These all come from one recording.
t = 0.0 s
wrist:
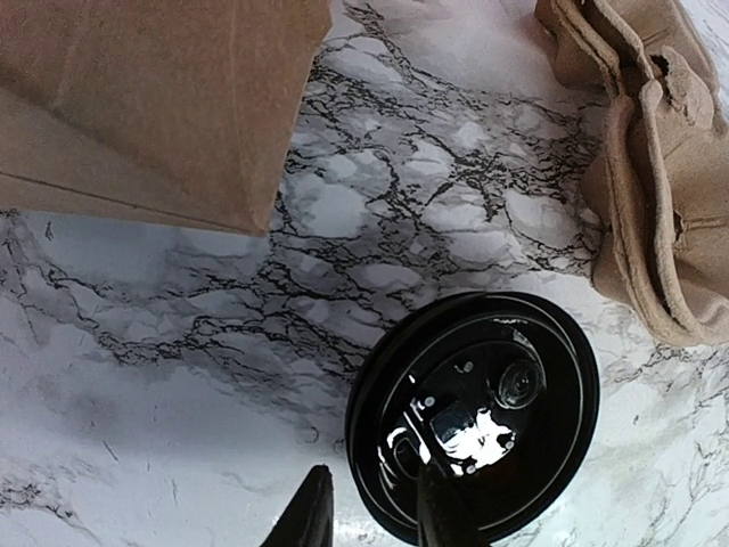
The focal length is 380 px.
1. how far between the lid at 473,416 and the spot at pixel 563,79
Just about 0.171 m.
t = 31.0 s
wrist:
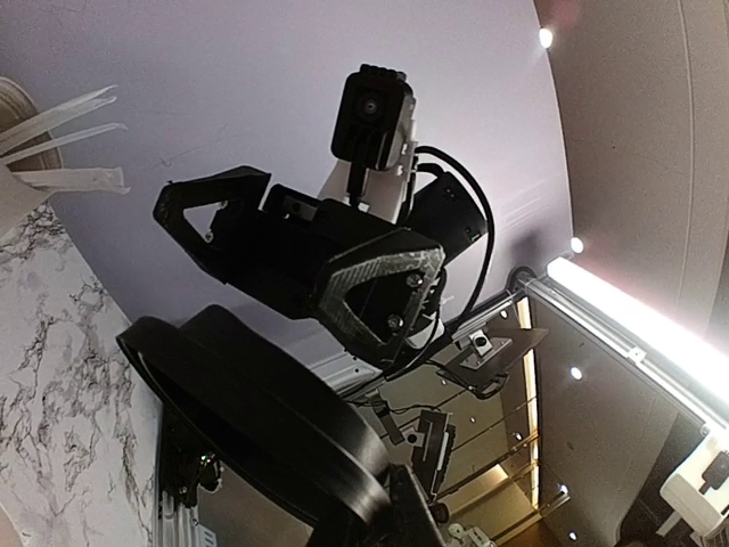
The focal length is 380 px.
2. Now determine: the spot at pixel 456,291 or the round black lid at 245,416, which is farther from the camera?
The spot at pixel 456,291 sits farther back.
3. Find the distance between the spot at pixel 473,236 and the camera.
0.280 m from the camera.
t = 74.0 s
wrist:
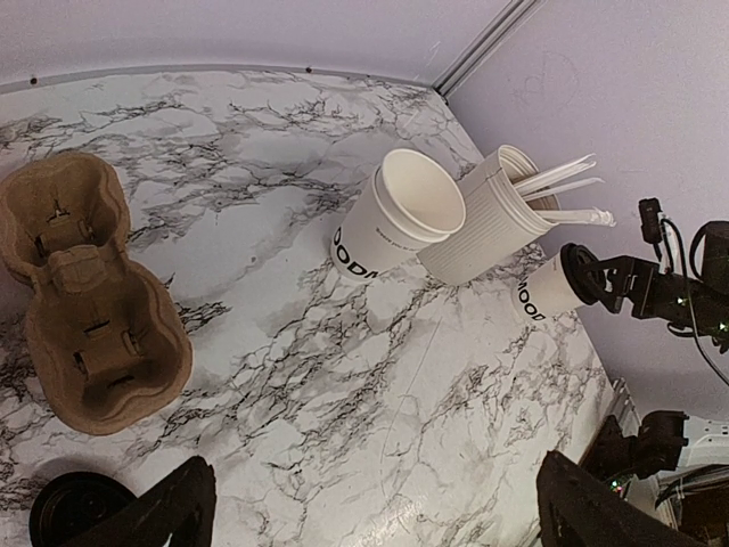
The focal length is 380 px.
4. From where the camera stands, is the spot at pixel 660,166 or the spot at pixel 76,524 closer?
The spot at pixel 76,524 is in front.
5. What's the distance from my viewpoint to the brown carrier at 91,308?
0.219 m from the camera.
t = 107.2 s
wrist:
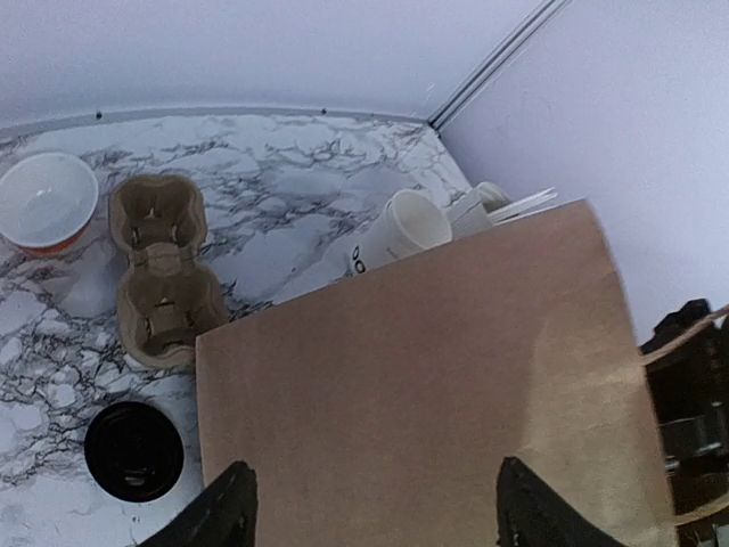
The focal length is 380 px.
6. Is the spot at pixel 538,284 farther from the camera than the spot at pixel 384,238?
No
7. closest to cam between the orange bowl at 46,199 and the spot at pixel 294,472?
It looks like the spot at pixel 294,472 is nearer.
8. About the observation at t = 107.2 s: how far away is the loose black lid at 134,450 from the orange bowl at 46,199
Around 0.275 m.
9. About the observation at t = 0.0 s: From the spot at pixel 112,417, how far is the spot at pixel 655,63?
Around 0.263 m, point to point.
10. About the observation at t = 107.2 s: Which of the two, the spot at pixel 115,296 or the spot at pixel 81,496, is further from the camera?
Farther: the spot at pixel 115,296
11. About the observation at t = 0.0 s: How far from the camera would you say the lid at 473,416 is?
The lid at 473,416 sits about 0.124 m away.
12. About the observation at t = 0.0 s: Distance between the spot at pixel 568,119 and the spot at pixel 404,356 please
Close to 0.150 m.
